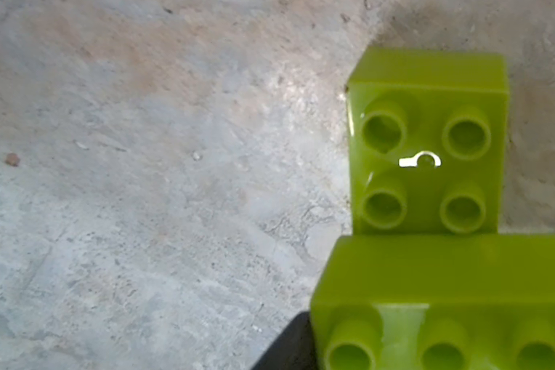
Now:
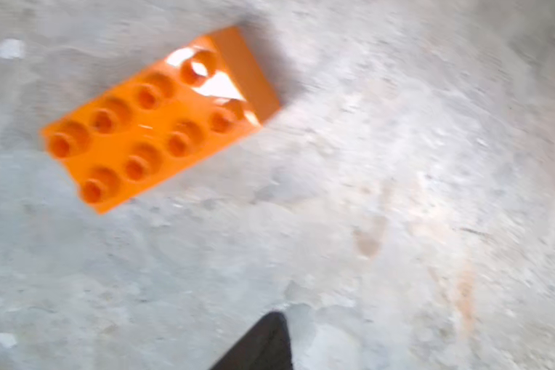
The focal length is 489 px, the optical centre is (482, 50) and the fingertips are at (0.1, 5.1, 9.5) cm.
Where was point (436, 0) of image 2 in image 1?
[149, 187]
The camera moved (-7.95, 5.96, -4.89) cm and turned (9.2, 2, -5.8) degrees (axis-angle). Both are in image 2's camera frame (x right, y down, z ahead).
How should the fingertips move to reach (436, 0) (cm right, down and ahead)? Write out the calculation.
In image 1: (149, 187)
Lens distortion: small
With the camera's turn undone = (149, 187) rotated by (-9.2, -2, 5.8) degrees = (86, 242)
Shift in x = 86 - 436 = -350 px
Pixels from centre = 86 - 482 = -396 px
Depth = (focal length * move right - pixels from centre * move ahead) / shift = (489 * (-7.95) - (-396) * (-4.89)) / (-350) = (-3887.55 - 1936.44) / (-350) = -5823.99 / (-350) = 16.6 cm
Right of the camera = (x - centre x) * depth / focal length = (436 - 482) * 16.6 / 489 = -1.6 cm
Down from the camera = (y - centre y) * depth / focal length = (0 - 50) * 16.6 / 489 = -1.7 cm
Offset = (right, down, depth) - fingertips = (-1.6, -1.7, 16.6) - (0.1, 5.1, 9.5) = (-1.7, -6.8, 7.1) cm
Is that point where the fingertips would close? no
